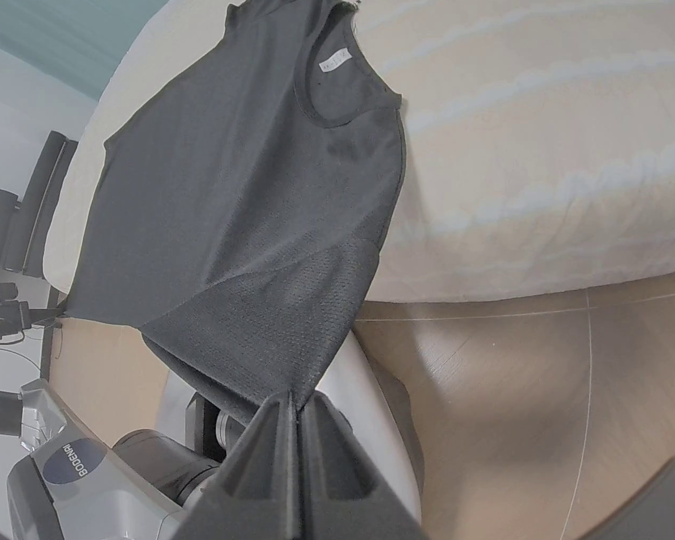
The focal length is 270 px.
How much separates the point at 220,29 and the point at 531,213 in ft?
1.860

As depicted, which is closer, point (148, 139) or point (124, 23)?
point (148, 139)

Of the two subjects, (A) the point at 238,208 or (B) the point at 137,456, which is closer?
(A) the point at 238,208

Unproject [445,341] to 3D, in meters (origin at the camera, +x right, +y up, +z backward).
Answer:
(0.215, -0.141, -0.532)

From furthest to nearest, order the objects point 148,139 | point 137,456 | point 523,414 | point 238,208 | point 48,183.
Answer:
1. point 48,183
2. point 523,414
3. point 148,139
4. point 137,456
5. point 238,208

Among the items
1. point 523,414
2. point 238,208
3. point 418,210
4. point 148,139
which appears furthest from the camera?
point 523,414

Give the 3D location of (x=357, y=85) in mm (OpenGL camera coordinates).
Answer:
(22, 156, -207)

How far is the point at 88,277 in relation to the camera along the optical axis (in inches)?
14.62

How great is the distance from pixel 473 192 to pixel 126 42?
8.015ft

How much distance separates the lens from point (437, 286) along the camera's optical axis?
0.255 meters

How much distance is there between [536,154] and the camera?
0.145 meters

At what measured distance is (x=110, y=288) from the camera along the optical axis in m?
0.325

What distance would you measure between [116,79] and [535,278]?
1.442m

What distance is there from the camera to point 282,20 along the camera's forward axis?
273 millimetres

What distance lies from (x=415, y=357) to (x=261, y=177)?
47.2 centimetres

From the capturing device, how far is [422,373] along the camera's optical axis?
1.744 feet

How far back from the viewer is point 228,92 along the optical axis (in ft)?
0.945

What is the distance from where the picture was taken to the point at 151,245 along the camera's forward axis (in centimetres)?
29.2

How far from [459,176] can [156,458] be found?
0.426 m

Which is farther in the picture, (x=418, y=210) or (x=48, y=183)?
(x=48, y=183)

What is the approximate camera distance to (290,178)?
0.211m

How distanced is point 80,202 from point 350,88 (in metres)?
0.736

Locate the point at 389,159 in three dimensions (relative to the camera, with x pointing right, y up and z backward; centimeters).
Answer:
(3.7, 7.4, -17.9)
